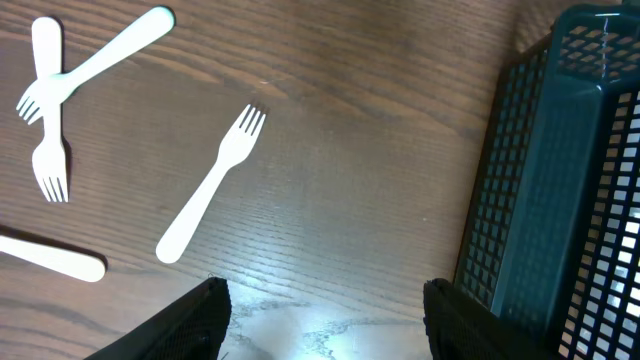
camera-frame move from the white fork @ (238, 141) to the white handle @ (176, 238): 5.7 cm left, 8.8 cm down and 0.3 cm forward
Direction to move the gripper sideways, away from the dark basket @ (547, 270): left.
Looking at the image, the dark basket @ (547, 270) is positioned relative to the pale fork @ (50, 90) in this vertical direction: down.
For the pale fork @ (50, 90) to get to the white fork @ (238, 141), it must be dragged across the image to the right.
